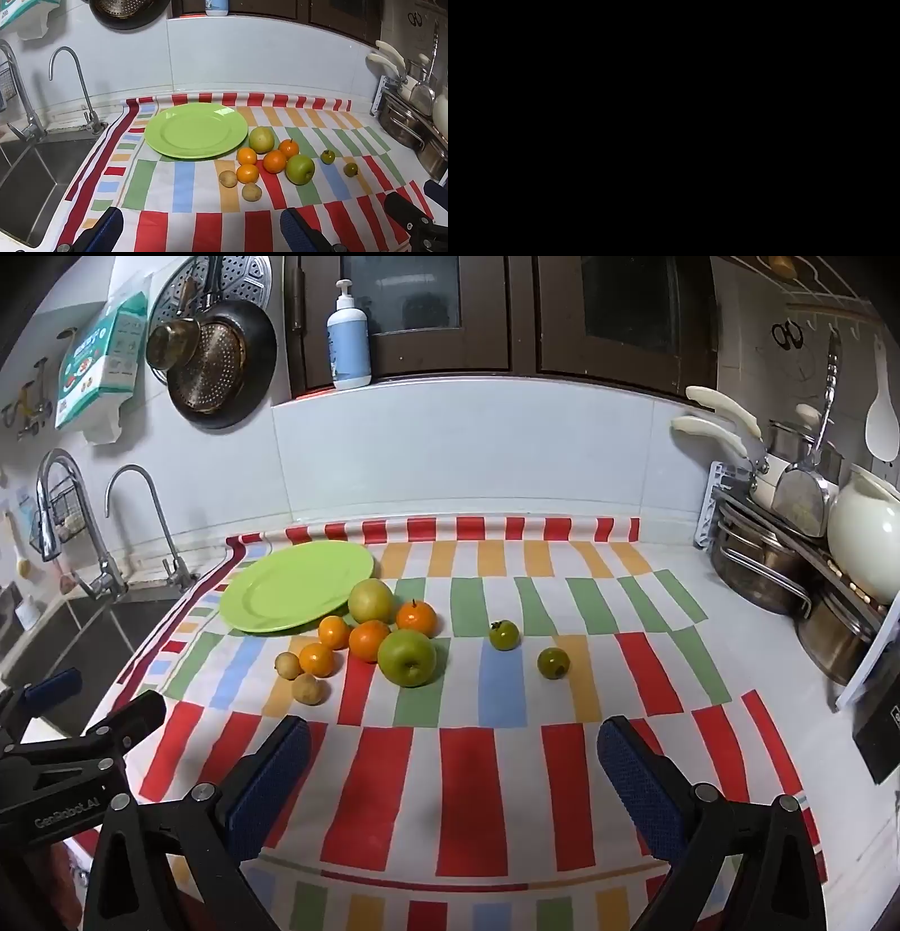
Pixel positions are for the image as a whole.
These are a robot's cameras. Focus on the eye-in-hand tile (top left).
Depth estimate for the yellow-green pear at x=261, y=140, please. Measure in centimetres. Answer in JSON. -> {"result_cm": 32.5}
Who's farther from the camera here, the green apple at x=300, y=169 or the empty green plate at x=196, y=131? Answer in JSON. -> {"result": "empty green plate"}
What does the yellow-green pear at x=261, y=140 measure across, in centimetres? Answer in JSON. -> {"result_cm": 5.0}
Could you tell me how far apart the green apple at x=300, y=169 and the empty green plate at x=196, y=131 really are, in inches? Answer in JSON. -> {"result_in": 9.2}
